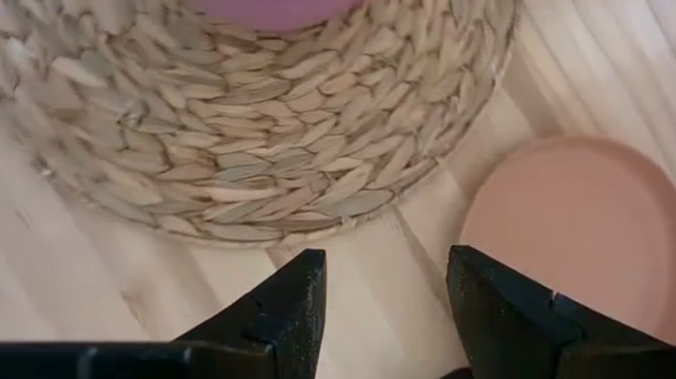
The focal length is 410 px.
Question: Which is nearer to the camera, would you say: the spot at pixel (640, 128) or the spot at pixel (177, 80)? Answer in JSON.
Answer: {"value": "spot at pixel (177, 80)"}

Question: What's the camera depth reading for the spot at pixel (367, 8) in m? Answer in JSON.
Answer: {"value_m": 0.273}

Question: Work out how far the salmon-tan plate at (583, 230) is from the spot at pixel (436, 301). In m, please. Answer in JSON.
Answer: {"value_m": 0.124}

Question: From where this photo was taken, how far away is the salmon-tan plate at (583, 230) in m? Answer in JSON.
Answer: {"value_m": 0.294}

